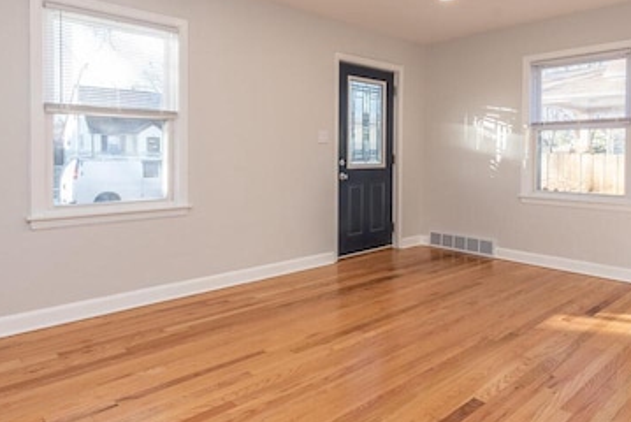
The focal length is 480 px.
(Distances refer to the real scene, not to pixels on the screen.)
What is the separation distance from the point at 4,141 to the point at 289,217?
2.38 meters

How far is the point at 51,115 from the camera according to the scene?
3.09 metres

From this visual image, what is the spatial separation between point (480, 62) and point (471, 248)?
82.3 inches

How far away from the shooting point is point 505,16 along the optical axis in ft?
14.9

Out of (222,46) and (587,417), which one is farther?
(222,46)

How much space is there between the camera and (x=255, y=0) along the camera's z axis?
159 inches

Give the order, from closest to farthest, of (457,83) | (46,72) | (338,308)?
1. (46,72)
2. (338,308)
3. (457,83)

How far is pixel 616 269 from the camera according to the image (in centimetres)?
442

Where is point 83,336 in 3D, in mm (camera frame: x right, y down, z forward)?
(-1424, 751, 3053)

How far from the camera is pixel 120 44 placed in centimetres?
336

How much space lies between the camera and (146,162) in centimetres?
361

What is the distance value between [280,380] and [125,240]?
168 cm

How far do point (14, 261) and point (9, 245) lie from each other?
0.11 metres

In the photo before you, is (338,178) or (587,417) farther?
(338,178)

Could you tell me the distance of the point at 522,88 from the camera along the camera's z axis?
191 inches

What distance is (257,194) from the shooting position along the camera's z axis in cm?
428

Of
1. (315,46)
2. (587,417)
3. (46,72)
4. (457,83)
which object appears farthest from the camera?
(457,83)

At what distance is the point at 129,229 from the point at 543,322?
9.70 feet

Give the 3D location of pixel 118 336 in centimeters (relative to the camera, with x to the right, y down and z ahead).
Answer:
(-121, 75, 306)

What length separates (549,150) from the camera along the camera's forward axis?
483 centimetres

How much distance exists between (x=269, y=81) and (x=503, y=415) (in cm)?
314

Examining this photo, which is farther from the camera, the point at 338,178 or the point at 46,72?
the point at 338,178

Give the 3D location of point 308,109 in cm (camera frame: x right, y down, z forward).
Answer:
(-7, -100, 458)
